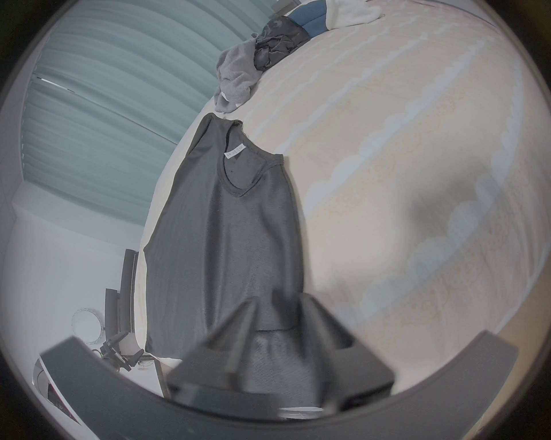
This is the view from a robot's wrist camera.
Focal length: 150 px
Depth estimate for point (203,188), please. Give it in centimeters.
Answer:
~24.3 cm
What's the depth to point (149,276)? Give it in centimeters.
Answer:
~37.1 cm
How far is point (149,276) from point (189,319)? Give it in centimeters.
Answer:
~37.2 cm
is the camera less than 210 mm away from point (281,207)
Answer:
yep
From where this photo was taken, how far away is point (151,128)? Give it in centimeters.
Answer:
~106.8 cm
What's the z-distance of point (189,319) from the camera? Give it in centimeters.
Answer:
~15.2 cm
